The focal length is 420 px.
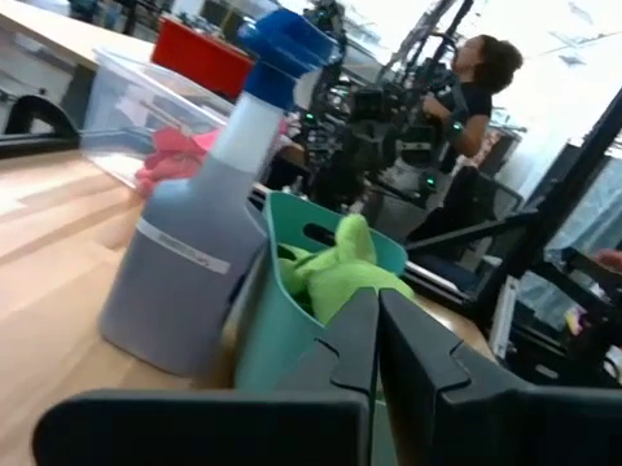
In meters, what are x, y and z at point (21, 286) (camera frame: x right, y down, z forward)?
(-0.227, 0.042, 0.345)

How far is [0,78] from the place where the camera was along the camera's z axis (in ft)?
11.17

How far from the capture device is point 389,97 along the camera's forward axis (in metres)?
0.60

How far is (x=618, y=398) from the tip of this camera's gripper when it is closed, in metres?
0.07

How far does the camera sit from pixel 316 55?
29.8cm

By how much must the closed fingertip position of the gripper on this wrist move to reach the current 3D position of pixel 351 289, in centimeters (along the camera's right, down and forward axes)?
(1.6, 2.6, 23.6)

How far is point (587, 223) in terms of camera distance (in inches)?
127.62

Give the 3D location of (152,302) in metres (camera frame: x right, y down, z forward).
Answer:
(-0.117, 0.052, 0.320)

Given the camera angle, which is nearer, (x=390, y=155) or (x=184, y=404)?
(x=184, y=404)

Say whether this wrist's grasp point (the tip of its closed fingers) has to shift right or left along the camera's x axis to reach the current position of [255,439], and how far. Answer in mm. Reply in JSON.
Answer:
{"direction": "left", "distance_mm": 23}

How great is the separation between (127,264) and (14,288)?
0.10 m

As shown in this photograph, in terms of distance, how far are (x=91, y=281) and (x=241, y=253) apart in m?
0.17

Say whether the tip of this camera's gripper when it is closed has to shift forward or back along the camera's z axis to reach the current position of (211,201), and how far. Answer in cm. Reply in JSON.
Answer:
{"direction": "forward", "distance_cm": 19.7}

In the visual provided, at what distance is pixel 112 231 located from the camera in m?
0.48

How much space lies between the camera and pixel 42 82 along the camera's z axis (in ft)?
11.44

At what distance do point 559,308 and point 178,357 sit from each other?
338.7 centimetres

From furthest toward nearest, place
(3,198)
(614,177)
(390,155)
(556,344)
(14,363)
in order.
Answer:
1. (614,177)
2. (556,344)
3. (390,155)
4. (3,198)
5. (14,363)

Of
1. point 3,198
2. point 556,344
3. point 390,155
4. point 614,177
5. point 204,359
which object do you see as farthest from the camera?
point 614,177

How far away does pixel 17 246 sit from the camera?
38.6cm

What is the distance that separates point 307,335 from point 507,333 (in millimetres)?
576

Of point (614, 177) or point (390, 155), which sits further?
point (614, 177)

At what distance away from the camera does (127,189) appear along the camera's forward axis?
59.7cm

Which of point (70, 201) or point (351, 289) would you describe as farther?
point (70, 201)

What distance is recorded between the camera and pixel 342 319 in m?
0.08

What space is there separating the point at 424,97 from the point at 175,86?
1.357 feet

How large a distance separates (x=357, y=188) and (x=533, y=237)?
33.6cm

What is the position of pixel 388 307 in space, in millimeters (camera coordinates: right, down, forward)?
(17, 16, 90)
